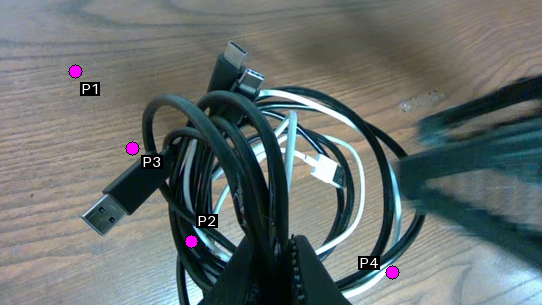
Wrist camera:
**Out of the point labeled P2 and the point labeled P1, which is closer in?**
The point labeled P2

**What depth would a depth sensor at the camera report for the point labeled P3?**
29.0 cm

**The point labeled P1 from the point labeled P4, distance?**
41.3 cm

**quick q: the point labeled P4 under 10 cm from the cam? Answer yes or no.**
No

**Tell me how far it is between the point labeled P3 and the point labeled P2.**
18.3 cm

